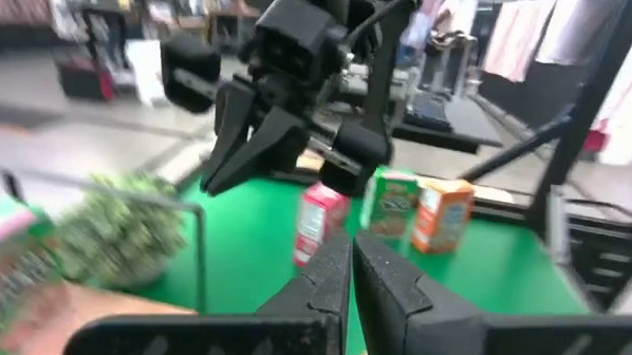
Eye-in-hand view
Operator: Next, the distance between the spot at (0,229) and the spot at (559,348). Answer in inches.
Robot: 14.4 inches
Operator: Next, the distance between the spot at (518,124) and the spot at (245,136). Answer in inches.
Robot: 208.1 inches
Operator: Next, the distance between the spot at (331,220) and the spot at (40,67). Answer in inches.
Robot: 235.5 inches
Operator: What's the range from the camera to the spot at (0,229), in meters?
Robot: 0.273 meters
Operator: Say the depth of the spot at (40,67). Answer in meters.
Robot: 4.777 meters
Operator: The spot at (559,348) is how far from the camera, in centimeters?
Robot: 3.5 centimeters
